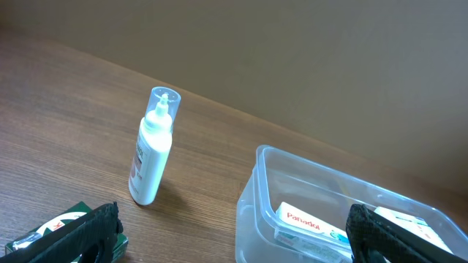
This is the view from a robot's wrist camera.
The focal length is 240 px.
**Question:** From where this photo was taken, how far away is the small white bottle?
(A) 0.370 metres (B) 0.242 metres
**Answer:** B

**Question:** Judging from the image, how far is the small white bottle @ (155, 134) from the container @ (289, 179)?
(A) 0.097 metres (B) 0.200 metres
**Answer:** B

**Question:** How far should the jaws open to grab the small white bottle?
(A) 0.012 metres (B) 0.035 metres (C) 0.059 metres (D) 0.021 metres
**Answer:** B

**Question:** How far into the scene is the container @ (289, 179), counting from the camera?
(A) 0.928 metres (B) 0.342 metres (C) 0.564 metres (D) 1.529 metres
**Answer:** B

